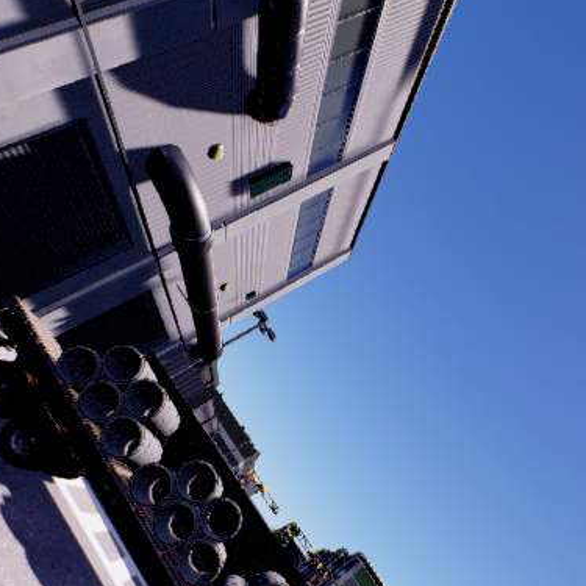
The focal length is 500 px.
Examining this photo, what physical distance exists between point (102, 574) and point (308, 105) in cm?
1325

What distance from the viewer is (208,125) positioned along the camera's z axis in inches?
534

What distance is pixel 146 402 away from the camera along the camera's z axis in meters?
11.7

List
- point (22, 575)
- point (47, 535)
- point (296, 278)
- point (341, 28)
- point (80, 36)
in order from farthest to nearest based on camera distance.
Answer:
point (296, 278) > point (341, 28) > point (80, 36) > point (47, 535) > point (22, 575)

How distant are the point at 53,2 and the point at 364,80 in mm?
9184

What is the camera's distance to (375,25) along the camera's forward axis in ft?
47.2

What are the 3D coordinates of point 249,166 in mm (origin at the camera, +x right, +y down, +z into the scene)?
(-1247, -3655, 15980)

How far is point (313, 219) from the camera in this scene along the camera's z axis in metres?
22.0

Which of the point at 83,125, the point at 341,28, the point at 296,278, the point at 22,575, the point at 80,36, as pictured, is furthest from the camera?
the point at 296,278

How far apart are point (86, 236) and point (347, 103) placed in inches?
348

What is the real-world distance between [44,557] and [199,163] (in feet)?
33.6

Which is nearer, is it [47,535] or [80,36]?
[47,535]

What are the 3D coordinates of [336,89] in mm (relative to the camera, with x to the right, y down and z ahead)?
(1365, -5801, 15735)

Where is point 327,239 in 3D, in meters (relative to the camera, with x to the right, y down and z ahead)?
(1.73, -2.33, 24.47)

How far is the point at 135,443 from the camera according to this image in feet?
54.5

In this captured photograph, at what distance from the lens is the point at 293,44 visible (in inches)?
444

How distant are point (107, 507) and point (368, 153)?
49.1 ft

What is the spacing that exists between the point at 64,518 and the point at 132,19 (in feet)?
32.5

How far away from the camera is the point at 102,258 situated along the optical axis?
15.4m

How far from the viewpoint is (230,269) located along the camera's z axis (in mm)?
20903

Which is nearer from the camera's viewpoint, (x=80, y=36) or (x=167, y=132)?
(x=80, y=36)

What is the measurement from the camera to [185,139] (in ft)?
44.2

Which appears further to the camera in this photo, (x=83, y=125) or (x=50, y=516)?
(x=83, y=125)
